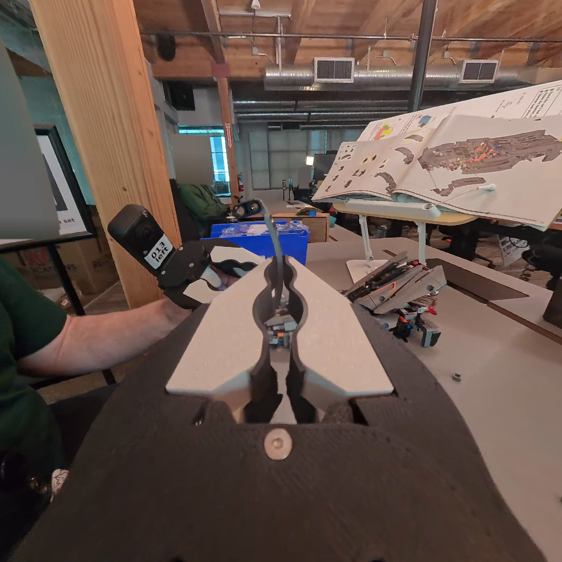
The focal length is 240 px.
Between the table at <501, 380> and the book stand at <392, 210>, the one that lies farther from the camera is the book stand.
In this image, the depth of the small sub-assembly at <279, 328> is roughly 33.4 cm.
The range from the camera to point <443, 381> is 28.4 cm.
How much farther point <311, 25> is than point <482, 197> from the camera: 346.2 cm.
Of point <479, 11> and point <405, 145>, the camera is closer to point <405, 145>.
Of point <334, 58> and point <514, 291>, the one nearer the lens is point <514, 291>.
